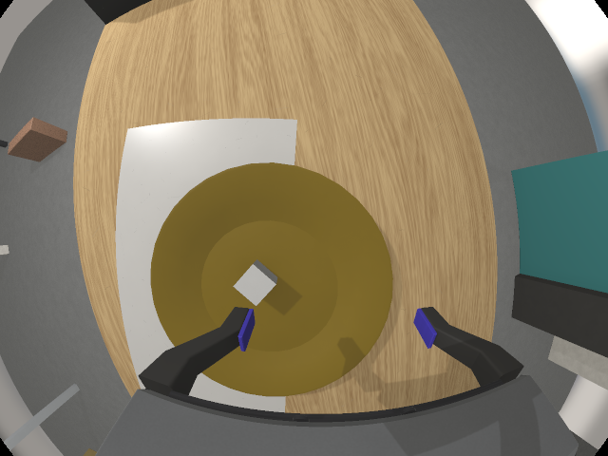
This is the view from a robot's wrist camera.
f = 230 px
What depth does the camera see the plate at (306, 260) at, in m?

The camera is 0.21m from the plate at (306, 260).

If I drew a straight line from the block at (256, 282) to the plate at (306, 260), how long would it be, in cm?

Somewhere around 5cm.

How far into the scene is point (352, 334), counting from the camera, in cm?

21cm, roughly.

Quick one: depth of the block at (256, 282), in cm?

The block at (256, 282) sits about 18cm away.

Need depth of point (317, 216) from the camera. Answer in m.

It's about 0.20m away.

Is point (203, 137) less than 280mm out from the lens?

Yes

